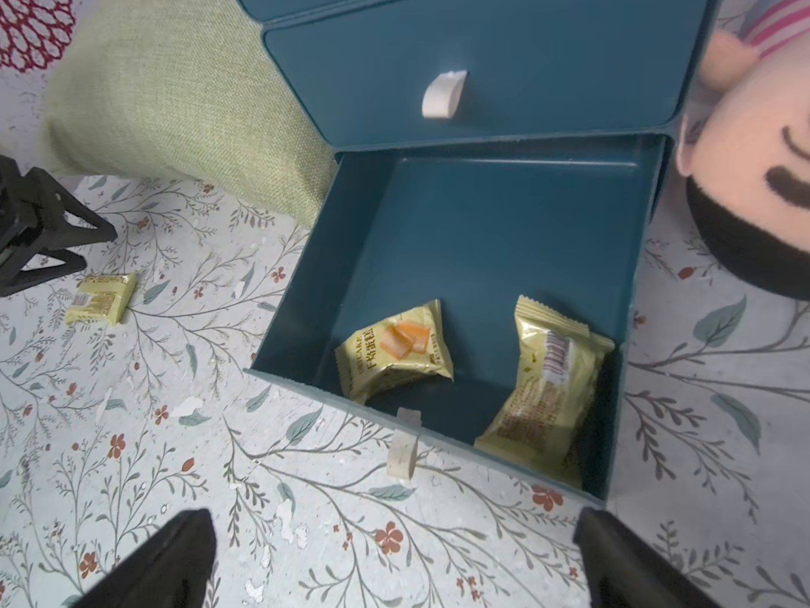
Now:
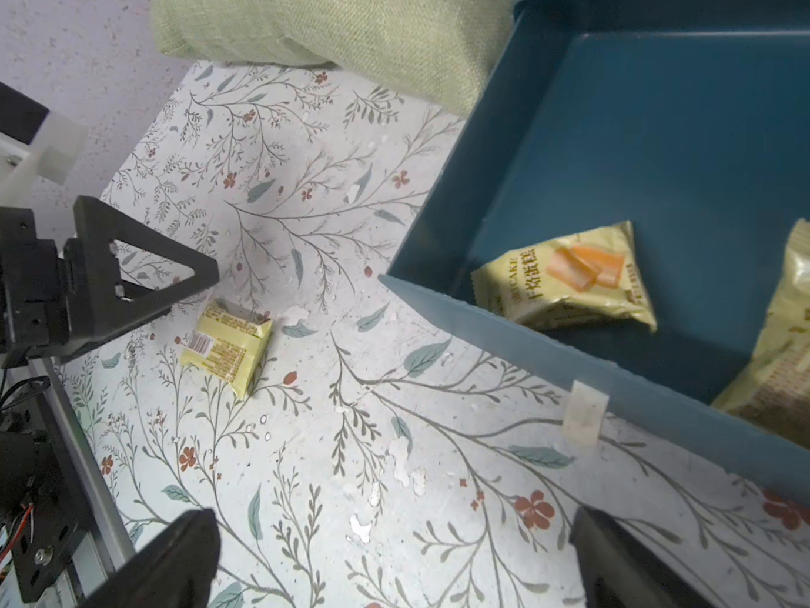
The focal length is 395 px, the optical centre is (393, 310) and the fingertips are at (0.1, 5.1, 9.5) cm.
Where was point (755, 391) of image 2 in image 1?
[502, 417]
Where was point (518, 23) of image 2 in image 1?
[340, 164]
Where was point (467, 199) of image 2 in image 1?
[321, 293]
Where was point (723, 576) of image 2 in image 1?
[512, 557]
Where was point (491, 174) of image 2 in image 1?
[341, 270]
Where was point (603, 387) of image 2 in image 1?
[411, 432]
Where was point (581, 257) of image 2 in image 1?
[403, 332]
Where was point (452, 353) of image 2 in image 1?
[324, 418]
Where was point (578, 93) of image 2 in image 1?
[402, 201]
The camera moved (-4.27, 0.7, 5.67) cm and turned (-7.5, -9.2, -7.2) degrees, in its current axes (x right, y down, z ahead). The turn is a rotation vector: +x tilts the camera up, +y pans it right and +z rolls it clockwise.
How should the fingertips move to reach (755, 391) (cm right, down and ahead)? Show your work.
Match in image 1: (502, 417)
Lens distortion: small
Without the rotation = (502, 417) rotated by (7.5, 9.2, 7.2) degrees = (558, 385)
Shift in x = 558 - 755 = -197 px
Pixels from centre = 558 - 393 = 165 px
Depth = (focal length · move right - pixels from centre · move ahead) / shift = (395 · (-4.27) - 165 · 5.67) / (-197) = (-1686.65 - 935.55) / (-197) = -2622.2 / (-197) = 13.3 cm
Right of the camera = (x - centre x) · depth / focal length = (755 - 393) · 13.3 / 395 = 12.2 cm
Down from the camera = (y - centre y) · depth / focal length = (391 - 310) · 13.3 / 395 = 2.7 cm
Offset = (right, down, depth) - fingertips = (12.2, 2.7, 13.3) - (0.1, 5.1, 9.5) = (12.1, -2.4, 3.8) cm
Between the fingers? no
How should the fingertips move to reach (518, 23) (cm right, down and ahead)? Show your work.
Match in image 1: (340, 164)
Lens distortion: small
Without the rotation = (340, 164) rotated by (7.5, 9.2, 7.2) degrees = (425, 101)
Shift in x = 425 - 518 = -93 px
Pixels from centre = 425 - 393 = 32 px
Depth = (focal length · move right - pixels from centre · move ahead) / shift = (395 · (-4.27) - 32 · 5.67) / (-93) = (-1686.65 - 181.44) / (-93) = -1868.09 / (-93) = 20.1 cm
Right of the camera ≈ 6.4 cm
Down from the camera ≈ -13.7 cm
Offset = (right, down, depth) - fingertips = (6.4, -13.7, 20.1) - (0.1, 5.1, 9.5) = (6.3, -18.8, 10.6) cm
Between the fingers? no
